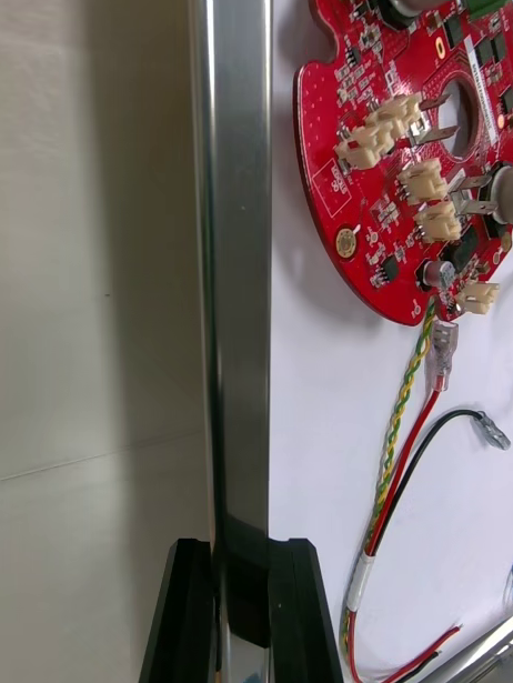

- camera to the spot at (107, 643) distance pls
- 13.7 cm.
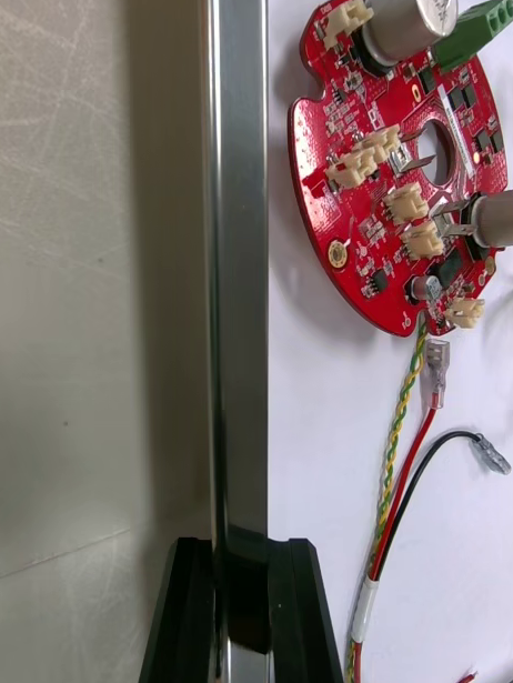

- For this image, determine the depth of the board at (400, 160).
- 12.3 cm.
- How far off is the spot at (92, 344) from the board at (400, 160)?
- 9.6 cm.
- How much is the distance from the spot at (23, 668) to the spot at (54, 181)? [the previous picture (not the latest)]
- 13.7 cm.
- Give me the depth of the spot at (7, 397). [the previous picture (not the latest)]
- 10.1 cm.
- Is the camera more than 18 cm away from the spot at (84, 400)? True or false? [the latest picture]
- False.
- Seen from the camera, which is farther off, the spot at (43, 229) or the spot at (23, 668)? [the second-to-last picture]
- The spot at (23, 668).
